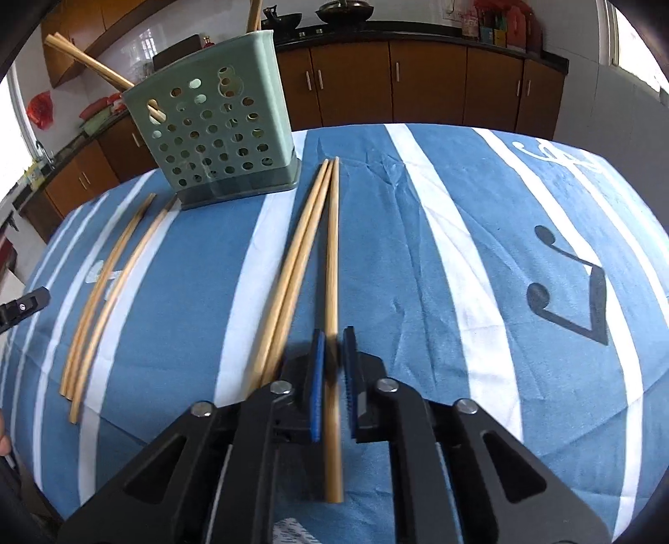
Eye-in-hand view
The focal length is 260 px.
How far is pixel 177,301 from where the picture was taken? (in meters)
About 0.154 meters from the camera.
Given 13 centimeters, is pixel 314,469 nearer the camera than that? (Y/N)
Y.
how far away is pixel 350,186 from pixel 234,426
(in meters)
My estimate is 0.190 meters.
